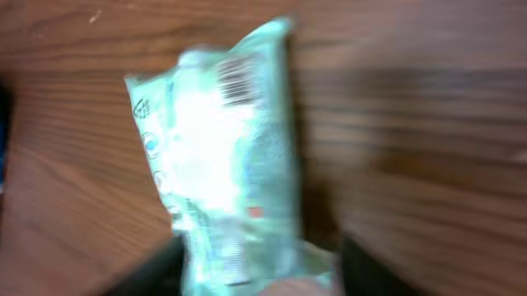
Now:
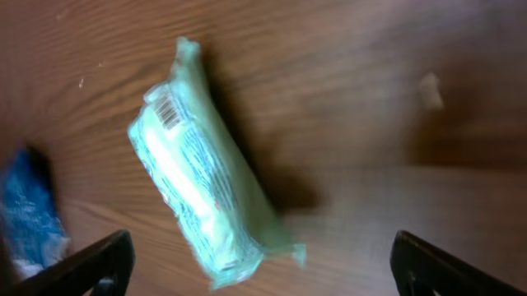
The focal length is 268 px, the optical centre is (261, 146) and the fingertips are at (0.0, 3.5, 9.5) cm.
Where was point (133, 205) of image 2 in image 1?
[115, 179]
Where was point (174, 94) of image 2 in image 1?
[248, 71]
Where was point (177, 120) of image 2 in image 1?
[247, 100]
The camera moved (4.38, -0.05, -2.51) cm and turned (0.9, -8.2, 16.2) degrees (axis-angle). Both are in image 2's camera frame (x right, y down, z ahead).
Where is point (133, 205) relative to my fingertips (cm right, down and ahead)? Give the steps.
Same point in image 1: (115, 179)
Lens distortion: small
Corrected for the turn = (115, 179) rotated by (-0.9, 8.2, -16.2) degrees = (175, 213)
Shift in x = 175 − 133 = 42 px
Pixels from centre = 175 − 261 = -86 px
Depth = (focal length × move right − pixels from centre × move ahead) ÷ shift = (268 × 4.38 − (-86) × (-2.51)) ÷ 42 = (1173.84 − 215.86) ÷ 42 = 957.98 ÷ 42 = 22.8 cm
Right of the camera = (x − centre x) × depth ÷ focal length = (133 − 261) × 22.8 ÷ 268 = -10.9 cm
Down from the camera = (y − centre y) × depth ÷ focal length = (205 − 146) × 22.8 ÷ 268 = 5.0 cm
From the fingertips = (right, down, depth) − fingertips = (-10.9, 5.0, 22.8) − (0.0, 3.5, 9.5) = (-10.9, 1.5, 13.3) cm
Between the fingers? no
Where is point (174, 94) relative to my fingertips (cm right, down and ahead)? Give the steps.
Same point in image 1: (248, 71)
Lens distortion: small
Corrected for the turn = (248, 71) rotated by (-0.9, 8.2, -16.2) degrees = (266, 77)
Shift in x = 266 − 174 = 92 px
Pixels from centre = 266 − 261 = 5 px
Depth = (focal length × move right − pixels from centre × move ahead) ÷ shift = (268 × 4.38 − 5 × (-2.51)) ÷ 92 = (1173.84 − (-12.55)) ÷ 92 = 1186.39 ÷ 92 = 12.9 cm
Right of the camera = (x − centre x) × depth ÷ focal length = (174 − 261) × 12.9 ÷ 268 = -4.2 cm
Down from the camera = (y − centre y) × depth ÷ focal length = (94 − 146) × 12.9 ÷ 268 = -2.5 cm
From the fingertips = (right, down, depth) − fingertips = (-4.2, -2.5, 12.9) − (0.0, 3.5, 9.5) = (-4.2, -6.0, 3.4) cm
Between the fingers? no
